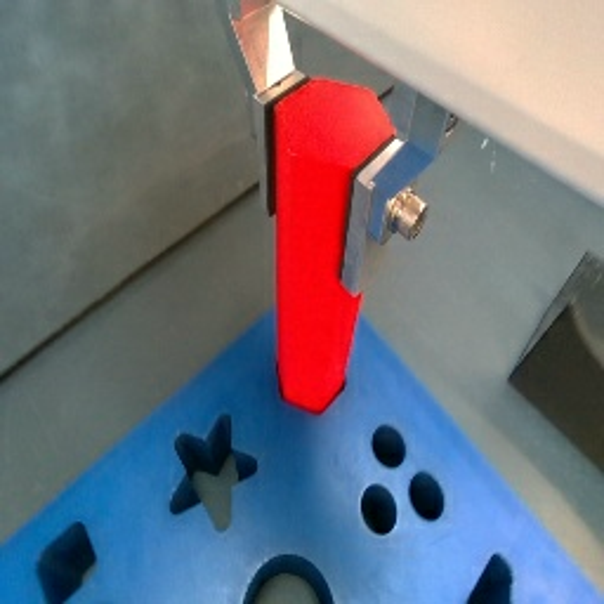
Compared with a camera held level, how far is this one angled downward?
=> 53°
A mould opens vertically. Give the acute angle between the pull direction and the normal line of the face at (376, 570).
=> 1°
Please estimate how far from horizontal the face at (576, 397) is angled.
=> 90°
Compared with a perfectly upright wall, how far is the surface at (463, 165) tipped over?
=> 90°
